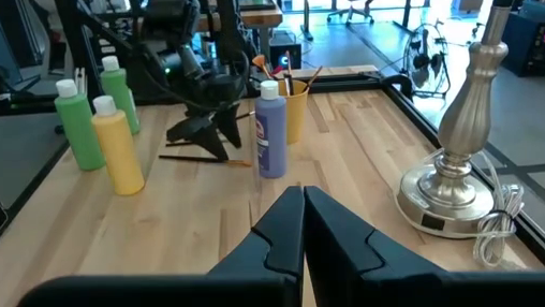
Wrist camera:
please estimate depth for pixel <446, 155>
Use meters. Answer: Estimated at 0.465 meters.
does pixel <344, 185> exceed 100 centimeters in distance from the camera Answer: No
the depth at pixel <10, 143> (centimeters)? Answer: Roughly 236.8 centimeters.
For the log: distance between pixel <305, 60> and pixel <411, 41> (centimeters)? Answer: I'd say 97.0 centimeters.
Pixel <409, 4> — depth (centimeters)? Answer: About 394.3 centimeters from the camera.
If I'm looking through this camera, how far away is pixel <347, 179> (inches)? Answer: The camera is 23.2 inches from pixel <347, 179>.
